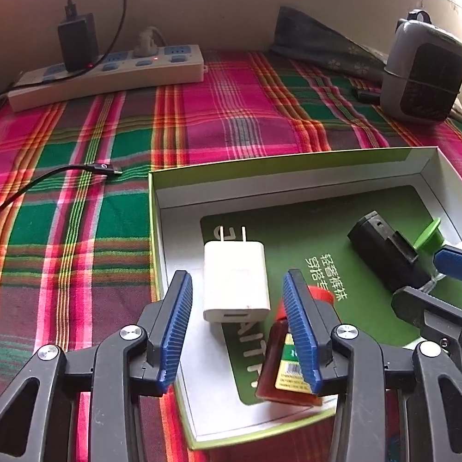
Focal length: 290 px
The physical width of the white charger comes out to 3.1 cm.
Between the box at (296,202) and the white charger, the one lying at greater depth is the box.
